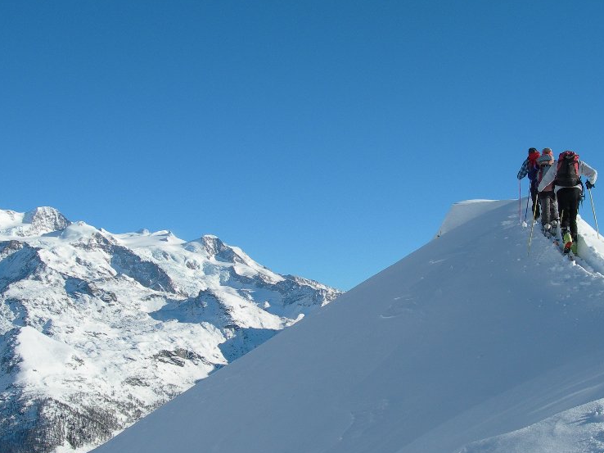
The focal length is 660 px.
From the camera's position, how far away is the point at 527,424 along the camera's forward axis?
24.8ft

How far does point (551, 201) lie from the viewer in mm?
17548

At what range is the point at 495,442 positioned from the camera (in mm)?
6904

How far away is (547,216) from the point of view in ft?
57.8

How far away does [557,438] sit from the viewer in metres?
6.63

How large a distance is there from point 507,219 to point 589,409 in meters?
14.3

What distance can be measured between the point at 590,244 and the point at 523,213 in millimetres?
4052

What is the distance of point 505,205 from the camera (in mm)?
23665

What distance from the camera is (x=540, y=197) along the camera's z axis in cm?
1787

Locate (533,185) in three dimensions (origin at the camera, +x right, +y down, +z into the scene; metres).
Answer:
(6.63, -1.17, 18.47)

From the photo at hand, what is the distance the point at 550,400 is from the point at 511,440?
1865mm

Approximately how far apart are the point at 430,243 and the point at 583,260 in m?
8.29

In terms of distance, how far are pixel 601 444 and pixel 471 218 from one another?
18.7m

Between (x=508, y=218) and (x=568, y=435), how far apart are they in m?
15.1

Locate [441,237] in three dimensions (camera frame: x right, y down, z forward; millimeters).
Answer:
(5146, 391, 23878)

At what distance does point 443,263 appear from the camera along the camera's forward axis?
19.2m

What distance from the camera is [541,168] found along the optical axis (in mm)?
18195

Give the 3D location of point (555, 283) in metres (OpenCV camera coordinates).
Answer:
(5.61, 1.25, 14.22)
